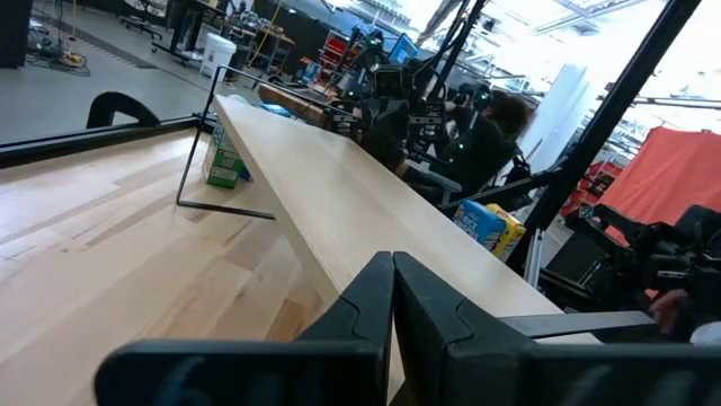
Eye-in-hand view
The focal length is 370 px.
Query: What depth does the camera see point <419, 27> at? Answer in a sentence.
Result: The estimated depth of point <419, 27> from the camera is 4106 mm.
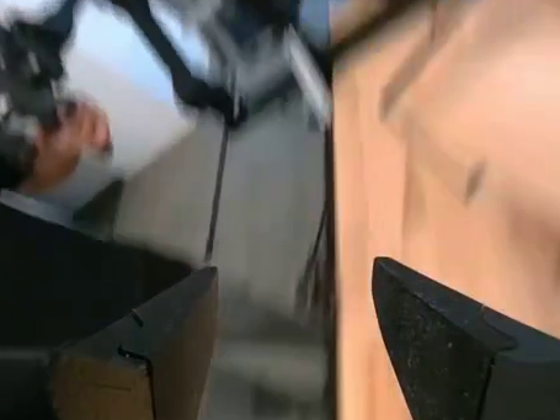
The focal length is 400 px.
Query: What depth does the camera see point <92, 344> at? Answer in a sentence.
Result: The estimated depth of point <92, 344> from the camera is 60 mm.
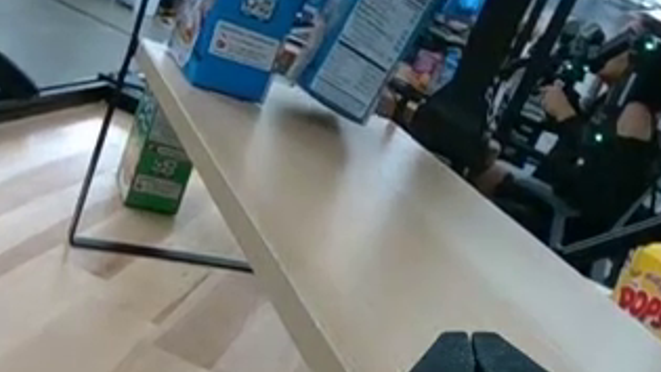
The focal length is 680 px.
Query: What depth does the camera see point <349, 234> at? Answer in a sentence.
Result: The estimated depth of point <349, 234> from the camera is 280 mm.
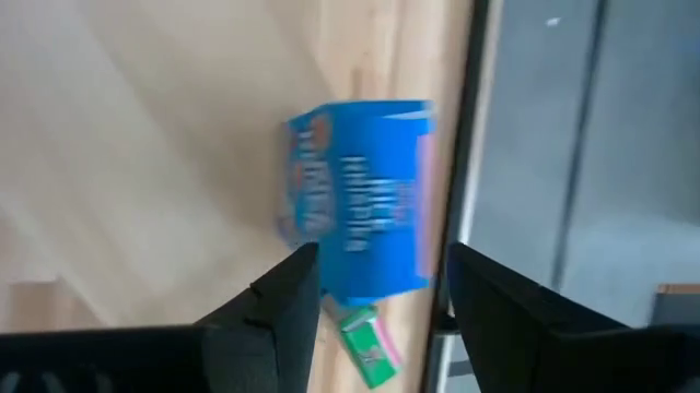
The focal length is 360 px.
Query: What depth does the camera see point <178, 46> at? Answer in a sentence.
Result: The estimated depth of point <178, 46> from the camera is 211 mm.
